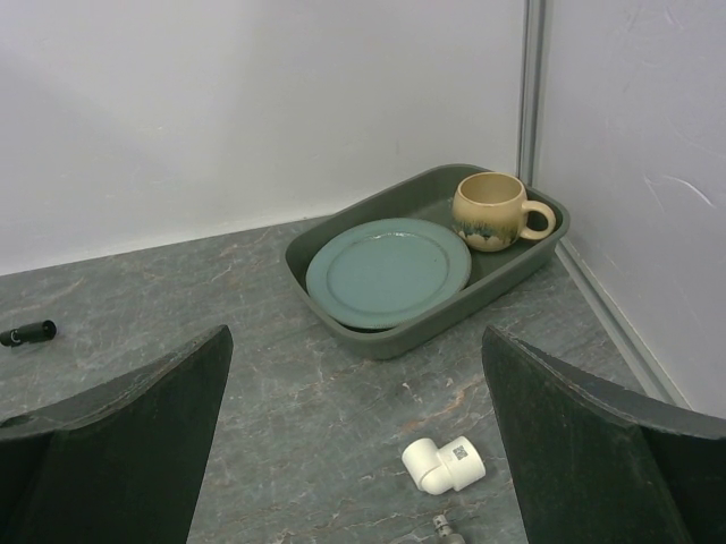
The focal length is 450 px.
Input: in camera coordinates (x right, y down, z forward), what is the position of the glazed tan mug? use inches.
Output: (6.4, -3.2, 22.1)
